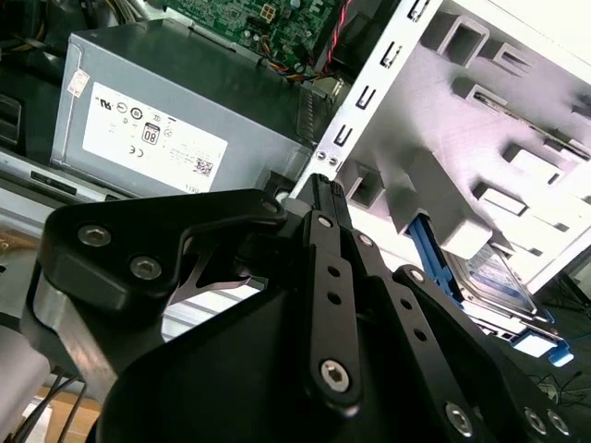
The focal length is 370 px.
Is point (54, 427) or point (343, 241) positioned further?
point (54, 427)

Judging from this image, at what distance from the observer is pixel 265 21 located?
0.300 meters

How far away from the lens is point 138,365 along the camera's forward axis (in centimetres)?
5.9

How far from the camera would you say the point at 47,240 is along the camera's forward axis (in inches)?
2.79

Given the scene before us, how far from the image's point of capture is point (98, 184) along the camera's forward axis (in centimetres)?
22.5

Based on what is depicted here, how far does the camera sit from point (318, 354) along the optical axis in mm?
66

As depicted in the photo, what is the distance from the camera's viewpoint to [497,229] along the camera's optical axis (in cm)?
41.2

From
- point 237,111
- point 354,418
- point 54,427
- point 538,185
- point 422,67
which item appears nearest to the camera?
point 354,418

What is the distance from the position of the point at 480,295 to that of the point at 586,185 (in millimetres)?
220

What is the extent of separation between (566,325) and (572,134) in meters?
1.671

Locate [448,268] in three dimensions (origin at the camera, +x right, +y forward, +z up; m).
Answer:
(0.125, 0.297, -0.039)

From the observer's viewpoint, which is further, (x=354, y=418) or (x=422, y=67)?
(x=422, y=67)

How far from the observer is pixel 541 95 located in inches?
13.16

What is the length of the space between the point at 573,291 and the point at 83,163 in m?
1.444

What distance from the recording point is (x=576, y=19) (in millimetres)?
305

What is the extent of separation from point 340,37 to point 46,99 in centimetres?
27.4

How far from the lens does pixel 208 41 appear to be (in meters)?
0.310

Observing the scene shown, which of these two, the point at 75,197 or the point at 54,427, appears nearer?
the point at 75,197

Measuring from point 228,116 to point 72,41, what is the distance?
0.281 ft

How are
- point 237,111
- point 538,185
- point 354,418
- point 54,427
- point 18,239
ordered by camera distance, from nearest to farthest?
1. point 354,418
2. point 237,111
3. point 538,185
4. point 18,239
5. point 54,427

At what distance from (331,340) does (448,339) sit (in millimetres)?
48

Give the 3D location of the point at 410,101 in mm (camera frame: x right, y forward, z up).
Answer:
(109, 343, 112)

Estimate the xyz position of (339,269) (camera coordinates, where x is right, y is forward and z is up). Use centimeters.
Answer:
(1.2, 9.7, -1.3)
